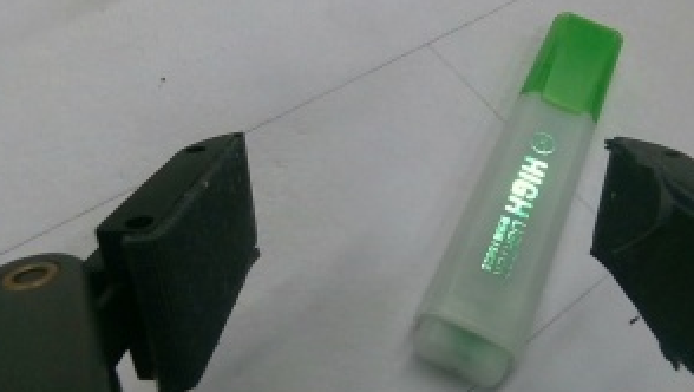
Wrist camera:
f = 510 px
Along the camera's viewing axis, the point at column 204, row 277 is eighty-six millimetres out.
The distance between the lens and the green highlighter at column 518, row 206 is one hundred twenty-eight millimetres.
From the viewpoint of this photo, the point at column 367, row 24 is one hundred seventy-seven millimetres away.
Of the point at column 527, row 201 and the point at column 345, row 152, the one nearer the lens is the point at column 527, row 201.
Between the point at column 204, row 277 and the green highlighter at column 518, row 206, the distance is eighty millimetres.
